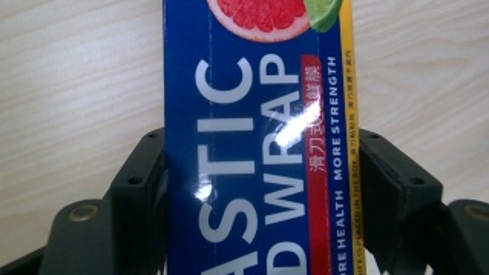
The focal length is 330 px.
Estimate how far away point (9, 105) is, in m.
0.191
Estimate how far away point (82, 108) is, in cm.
20.0
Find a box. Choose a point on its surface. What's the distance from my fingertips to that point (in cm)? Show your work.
Where the fingertips would meet: at (255, 152), depth ≈ 11.4 cm
Box: at (265, 249), depth ≈ 8.3 cm
Ahead = object depth - fingertip depth = 8.3 - 11.4 = -3.1 cm
Right of the fingertips ≈ 0.0 cm
Down from the fingertips ≈ 2.2 cm
Distance = √(ahead² + right² + down²) = √((-3.1)² + 0.0² + 2.2²) = 3.8 cm
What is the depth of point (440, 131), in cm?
26.0
